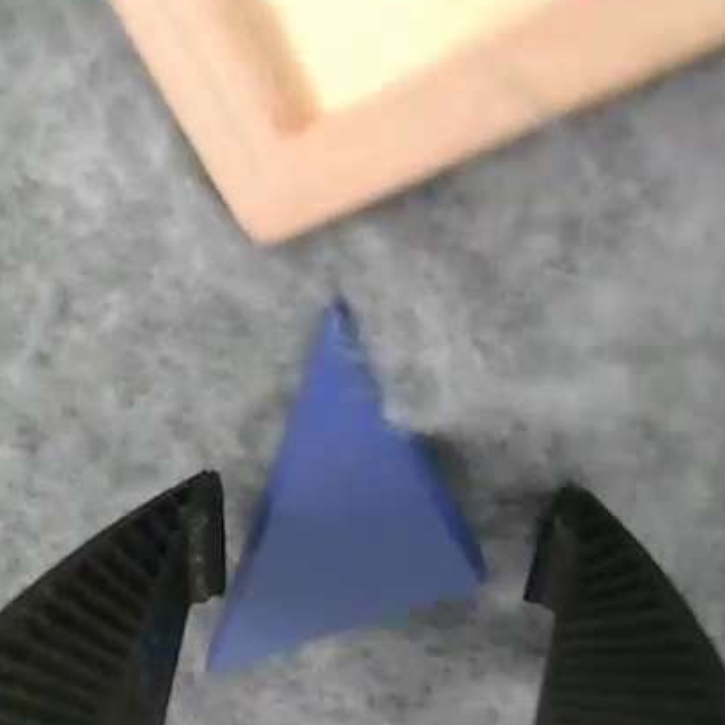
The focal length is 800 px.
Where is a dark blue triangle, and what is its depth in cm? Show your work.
Location: (350, 490)
Opposite edges: (267, 484), (483, 559)
Span in the image = √((483 - 267)² + (559 - 484)²) = 229 px
Real span ≈ 3.3 cm
Depth = focal length · real span / span in the image = 800 · 3.3 / 229 = 11.5 cm
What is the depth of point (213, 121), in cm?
8.6
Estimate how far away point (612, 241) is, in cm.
9.4
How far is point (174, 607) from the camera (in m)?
0.107
